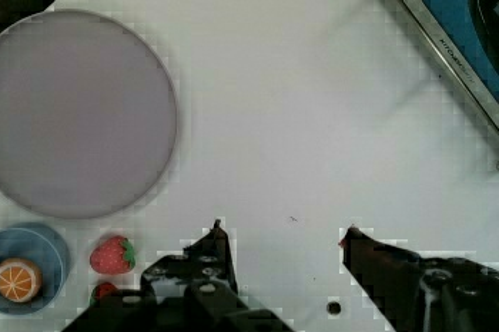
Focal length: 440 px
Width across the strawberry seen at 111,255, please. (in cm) Maybe 5.3 cm.
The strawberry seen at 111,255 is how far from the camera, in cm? 52.3 cm.
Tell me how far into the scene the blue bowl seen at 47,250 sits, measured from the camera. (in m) Somewhere near 0.530 m.
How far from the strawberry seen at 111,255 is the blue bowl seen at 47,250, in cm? It comes to 7.9 cm.
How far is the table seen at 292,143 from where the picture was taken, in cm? Roughly 54.3 cm from the viewpoint.
